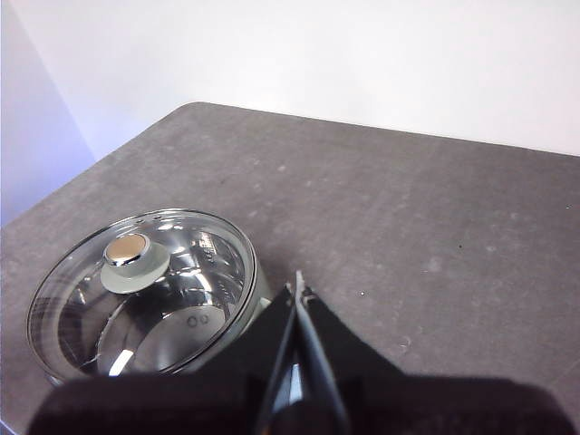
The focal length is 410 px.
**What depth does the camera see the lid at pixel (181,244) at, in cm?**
54 cm

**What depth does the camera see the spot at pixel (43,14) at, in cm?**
122 cm

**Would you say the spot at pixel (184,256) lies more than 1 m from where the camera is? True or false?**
false

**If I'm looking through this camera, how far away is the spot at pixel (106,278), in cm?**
41 cm

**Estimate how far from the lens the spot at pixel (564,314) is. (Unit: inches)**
19 in

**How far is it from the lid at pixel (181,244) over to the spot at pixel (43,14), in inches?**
44 in

